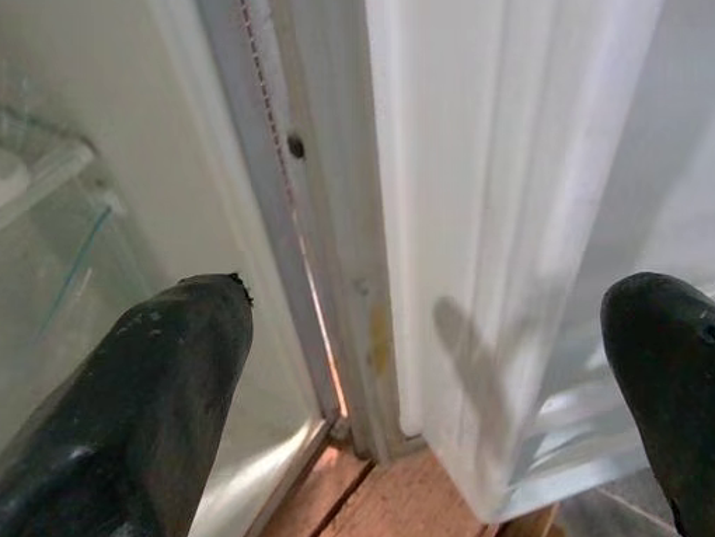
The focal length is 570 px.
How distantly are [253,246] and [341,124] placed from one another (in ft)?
0.296

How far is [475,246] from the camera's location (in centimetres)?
17.8

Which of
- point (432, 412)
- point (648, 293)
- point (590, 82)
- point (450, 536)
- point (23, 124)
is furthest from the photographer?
point (450, 536)

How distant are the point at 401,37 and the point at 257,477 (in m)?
0.312

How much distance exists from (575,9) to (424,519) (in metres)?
0.381

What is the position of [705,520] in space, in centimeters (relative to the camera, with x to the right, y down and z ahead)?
(4.6, 3.3, 7.2)

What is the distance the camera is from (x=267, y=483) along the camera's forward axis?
38.3 centimetres

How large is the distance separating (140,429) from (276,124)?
0.518ft

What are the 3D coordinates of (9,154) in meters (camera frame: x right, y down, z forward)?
(-0.143, -0.047, 0.244)

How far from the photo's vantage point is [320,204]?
0.232 meters

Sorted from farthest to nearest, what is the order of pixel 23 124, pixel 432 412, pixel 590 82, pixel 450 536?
1. pixel 450 536
2. pixel 432 412
3. pixel 23 124
4. pixel 590 82

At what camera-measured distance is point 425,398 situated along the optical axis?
1.050 ft

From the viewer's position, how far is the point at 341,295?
0.279 meters

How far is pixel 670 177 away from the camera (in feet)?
0.871

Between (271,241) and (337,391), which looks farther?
(337,391)

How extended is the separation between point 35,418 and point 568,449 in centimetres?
27.2

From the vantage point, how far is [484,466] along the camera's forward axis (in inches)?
10.59

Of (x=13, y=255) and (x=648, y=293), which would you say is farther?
(x=13, y=255)

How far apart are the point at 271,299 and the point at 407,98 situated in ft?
0.497

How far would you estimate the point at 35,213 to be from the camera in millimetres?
263

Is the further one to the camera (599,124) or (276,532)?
(276,532)

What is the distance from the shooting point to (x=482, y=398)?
0.773 ft

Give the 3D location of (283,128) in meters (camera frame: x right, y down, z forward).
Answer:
(-0.026, -0.050, 0.205)
